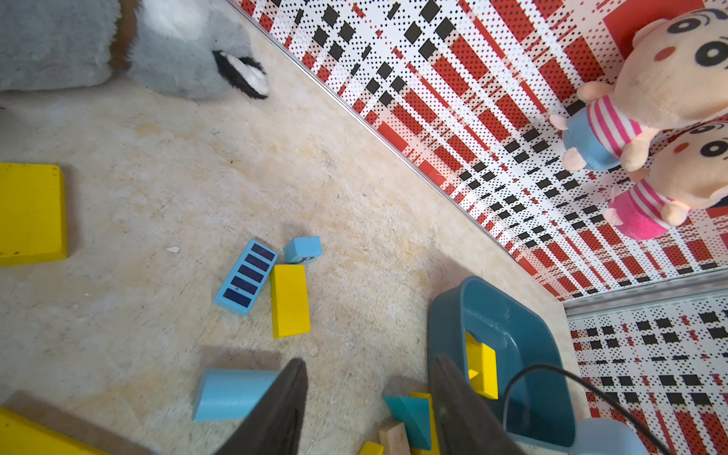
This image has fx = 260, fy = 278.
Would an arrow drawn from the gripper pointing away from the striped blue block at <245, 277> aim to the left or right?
Right.
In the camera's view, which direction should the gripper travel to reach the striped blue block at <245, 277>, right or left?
Left.
